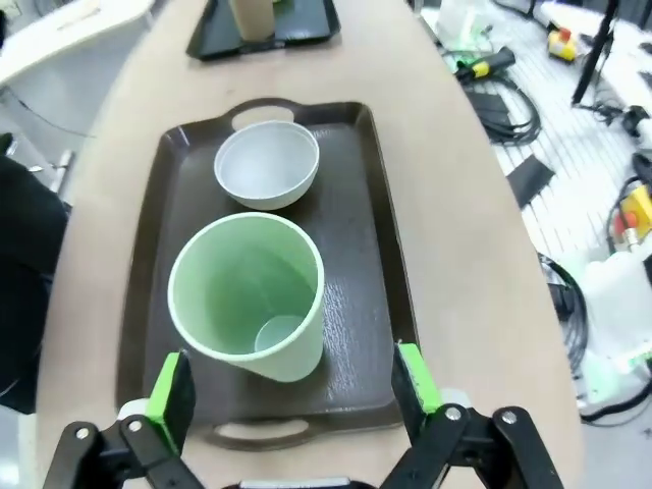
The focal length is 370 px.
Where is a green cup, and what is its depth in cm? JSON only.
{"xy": [247, 295], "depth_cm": 28.3}
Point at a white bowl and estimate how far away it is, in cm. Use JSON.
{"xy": [267, 164], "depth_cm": 42.7}
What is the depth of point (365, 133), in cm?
44.6
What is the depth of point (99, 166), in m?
0.495
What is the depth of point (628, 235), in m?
0.445
